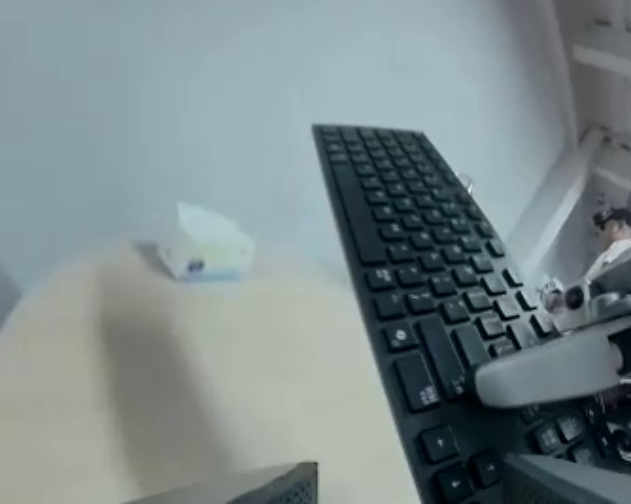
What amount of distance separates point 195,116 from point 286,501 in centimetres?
108.7

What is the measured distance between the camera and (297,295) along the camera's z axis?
0.592 meters

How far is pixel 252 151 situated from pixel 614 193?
4.821m

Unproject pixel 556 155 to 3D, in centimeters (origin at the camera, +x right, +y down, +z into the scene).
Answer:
(235.4, -116.9, 227.3)

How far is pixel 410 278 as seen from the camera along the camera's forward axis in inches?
6.02

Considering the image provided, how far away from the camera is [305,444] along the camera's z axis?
0.817 ft

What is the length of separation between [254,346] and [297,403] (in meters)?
0.107

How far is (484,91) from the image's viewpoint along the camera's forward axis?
1.435 metres

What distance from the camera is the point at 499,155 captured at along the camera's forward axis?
1836 millimetres

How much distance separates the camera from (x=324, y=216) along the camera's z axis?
1404mm

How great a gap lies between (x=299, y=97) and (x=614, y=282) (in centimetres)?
114.7

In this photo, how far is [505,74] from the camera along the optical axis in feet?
4.686

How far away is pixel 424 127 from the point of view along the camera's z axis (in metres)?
1.406

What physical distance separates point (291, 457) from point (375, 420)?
0.127 meters

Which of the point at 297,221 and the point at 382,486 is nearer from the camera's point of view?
the point at 382,486

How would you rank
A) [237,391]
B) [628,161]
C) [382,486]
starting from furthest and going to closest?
[628,161], [237,391], [382,486]

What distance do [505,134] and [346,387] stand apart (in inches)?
84.75

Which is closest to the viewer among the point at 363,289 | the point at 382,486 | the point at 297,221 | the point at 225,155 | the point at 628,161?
the point at 363,289

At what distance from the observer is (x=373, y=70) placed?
112.8 centimetres

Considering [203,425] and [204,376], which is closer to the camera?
[203,425]

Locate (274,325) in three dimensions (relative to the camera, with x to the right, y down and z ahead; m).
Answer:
(-0.066, 0.112, 0.450)

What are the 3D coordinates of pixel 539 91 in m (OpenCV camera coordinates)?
(1.518, -1.328, 1.636)
